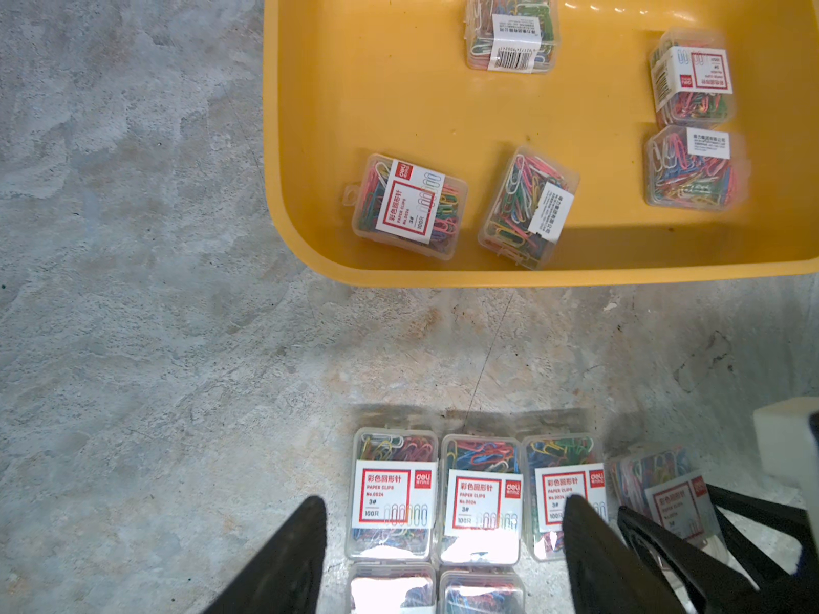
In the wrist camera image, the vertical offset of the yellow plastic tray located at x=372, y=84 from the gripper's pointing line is one hundred sixteen millimetres up.
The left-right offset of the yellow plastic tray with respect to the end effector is fifty-three millimetres to the left.
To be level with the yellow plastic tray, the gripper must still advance two hundred forty-three millimetres.
